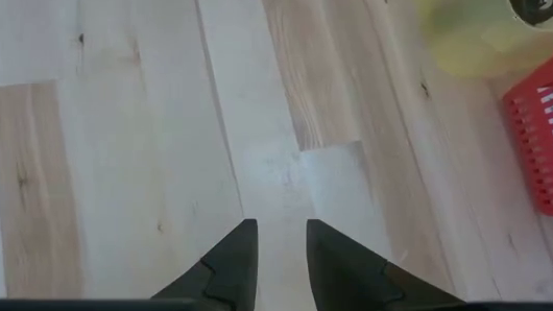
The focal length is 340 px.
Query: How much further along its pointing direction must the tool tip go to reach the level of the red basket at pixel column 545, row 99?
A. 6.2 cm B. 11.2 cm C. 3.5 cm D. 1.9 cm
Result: B. 11.2 cm
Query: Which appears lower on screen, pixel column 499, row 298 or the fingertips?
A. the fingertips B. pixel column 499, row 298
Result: B. pixel column 499, row 298
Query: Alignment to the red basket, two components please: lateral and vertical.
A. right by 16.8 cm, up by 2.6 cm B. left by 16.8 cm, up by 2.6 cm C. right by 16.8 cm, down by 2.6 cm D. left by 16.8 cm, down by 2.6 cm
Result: A. right by 16.8 cm, up by 2.6 cm
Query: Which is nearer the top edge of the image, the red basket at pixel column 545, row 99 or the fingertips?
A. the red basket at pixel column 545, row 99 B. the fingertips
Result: A. the red basket at pixel column 545, row 99
